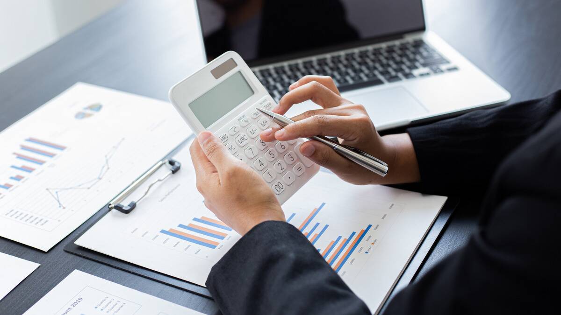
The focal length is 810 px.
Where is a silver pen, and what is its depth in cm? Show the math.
Position in the image: (337, 147)
Opposite edges: (257, 108), (386, 171)
Apparent span = √((386 - 257)² + (171 - 108)²) = 144 px
Physical span ≈ 13.4 cm
Distance from the camera = focal length · physical span / apparent span = 810 · 13.4 / 144 = 75.4 cm
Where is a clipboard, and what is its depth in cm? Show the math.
Position in the image: (201, 290)
Opposite edges: (72, 239), (434, 245)
Apparent span = √((434 - 72)² + (245 - 239)²) = 362 px
Physical span ≈ 33.2 cm
Distance from the camera = focal length · physical span / apparent span = 810 · 33.2 / 362 = 74.3 cm
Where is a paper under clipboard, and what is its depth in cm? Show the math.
Position in the image: (319, 219)
Opposite edges: (78, 238), (437, 233)
Apparent span = √((437 - 78)² + (238 - 233)²) = 359 px
Physical span ≈ 33.9 cm
Distance from the camera = focal length · physical span / apparent span = 810 · 33.9 / 359 = 76.5 cm
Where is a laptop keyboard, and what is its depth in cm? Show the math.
Position in the image: (359, 67)
Opposite edges: (258, 78), (455, 66)
Apparent span = √((455 - 258)² + (78 - 66)²) = 197 px
Physical span ≈ 24.4 cm
Distance from the camera = focal length · physical span / apparent span = 810 · 24.4 / 197 = 100.3 cm
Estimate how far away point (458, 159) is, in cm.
79.2
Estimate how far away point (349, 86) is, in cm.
97.0
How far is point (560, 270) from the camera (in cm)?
53.1
